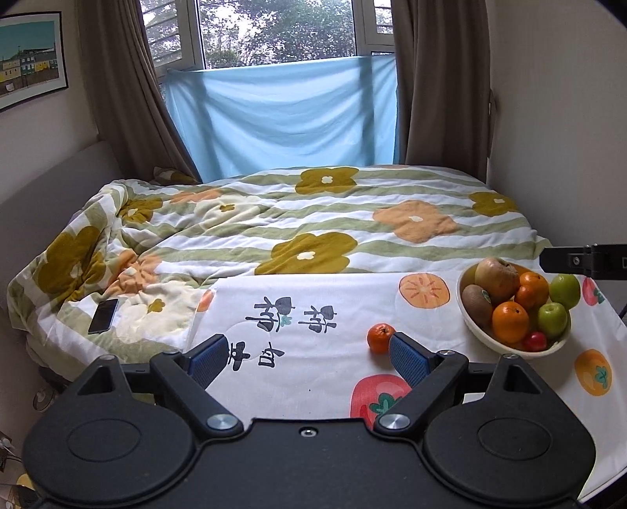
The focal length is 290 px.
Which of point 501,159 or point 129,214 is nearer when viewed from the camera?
point 129,214

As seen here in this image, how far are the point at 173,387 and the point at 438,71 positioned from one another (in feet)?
5.194

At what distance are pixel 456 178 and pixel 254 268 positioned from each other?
1026 millimetres

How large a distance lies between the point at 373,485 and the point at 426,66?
156.8 cm

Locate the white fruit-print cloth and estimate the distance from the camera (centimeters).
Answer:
(313,297), 44.2 centimeters

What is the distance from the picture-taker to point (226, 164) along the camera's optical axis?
1.607 m

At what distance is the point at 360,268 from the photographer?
0.742m

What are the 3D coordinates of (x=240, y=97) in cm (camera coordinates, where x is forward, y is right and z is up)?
(137.4, -37.5, 96.4)

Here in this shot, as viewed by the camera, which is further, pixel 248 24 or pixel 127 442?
pixel 248 24

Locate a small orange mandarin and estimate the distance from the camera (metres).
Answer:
(380, 337), 0.339 metres

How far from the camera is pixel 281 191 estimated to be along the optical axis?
1.210 meters

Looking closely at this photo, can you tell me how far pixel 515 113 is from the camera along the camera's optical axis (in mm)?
944

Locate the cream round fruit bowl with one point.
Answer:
[476, 331]

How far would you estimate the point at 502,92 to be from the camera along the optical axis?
0.984m

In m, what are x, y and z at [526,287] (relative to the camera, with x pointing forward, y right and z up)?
(0.328, 0.308, -0.021)

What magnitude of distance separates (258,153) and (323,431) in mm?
1697

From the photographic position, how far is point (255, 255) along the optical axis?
2.877 ft

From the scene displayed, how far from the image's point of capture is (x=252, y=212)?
1081mm

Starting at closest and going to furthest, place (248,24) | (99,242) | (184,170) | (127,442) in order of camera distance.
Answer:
(127,442)
(99,242)
(248,24)
(184,170)

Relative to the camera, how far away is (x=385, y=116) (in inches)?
56.57
